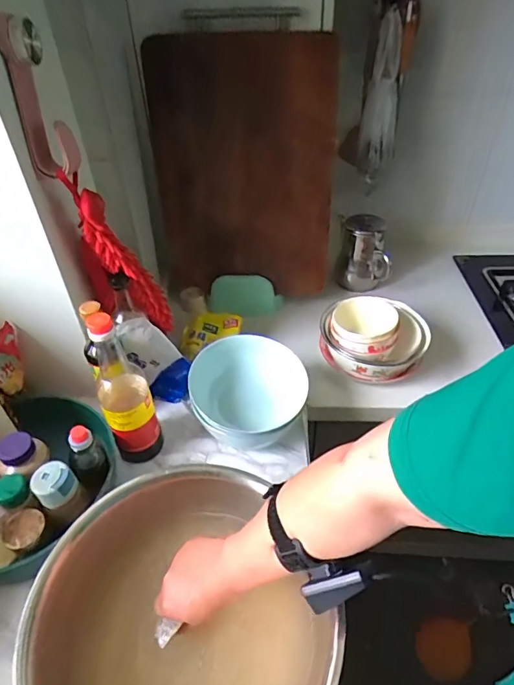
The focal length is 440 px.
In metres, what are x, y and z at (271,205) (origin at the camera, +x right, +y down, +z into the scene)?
(0.033, -0.306, 0.991)

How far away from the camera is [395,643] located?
1.172 metres

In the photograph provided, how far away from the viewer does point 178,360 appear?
81.2 centimetres

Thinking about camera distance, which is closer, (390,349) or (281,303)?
(390,349)

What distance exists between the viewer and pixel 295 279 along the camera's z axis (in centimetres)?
107.3

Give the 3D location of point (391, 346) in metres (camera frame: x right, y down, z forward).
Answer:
(0.245, 0.006, 0.806)

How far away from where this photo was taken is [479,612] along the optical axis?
3.803 ft

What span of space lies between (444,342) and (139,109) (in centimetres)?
77.9

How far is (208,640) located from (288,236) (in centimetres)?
80.1

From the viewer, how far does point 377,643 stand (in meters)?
1.168

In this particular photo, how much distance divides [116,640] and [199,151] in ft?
2.712

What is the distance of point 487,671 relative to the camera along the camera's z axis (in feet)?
3.697

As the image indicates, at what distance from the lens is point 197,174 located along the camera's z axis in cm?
91.9

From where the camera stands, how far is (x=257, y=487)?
578mm

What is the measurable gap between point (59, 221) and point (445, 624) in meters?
1.315

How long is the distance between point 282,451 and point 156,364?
27.3 cm

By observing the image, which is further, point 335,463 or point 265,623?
point 265,623

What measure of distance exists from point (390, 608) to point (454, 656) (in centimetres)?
18.0

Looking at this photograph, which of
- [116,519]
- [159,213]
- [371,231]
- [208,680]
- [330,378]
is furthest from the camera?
[371,231]

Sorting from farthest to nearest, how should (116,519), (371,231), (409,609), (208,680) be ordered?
(409,609) → (371,231) → (116,519) → (208,680)

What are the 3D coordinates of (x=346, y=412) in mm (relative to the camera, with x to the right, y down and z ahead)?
(167, 132, 831)

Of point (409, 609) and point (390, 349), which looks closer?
point (390, 349)

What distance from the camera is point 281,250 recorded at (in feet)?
3.451
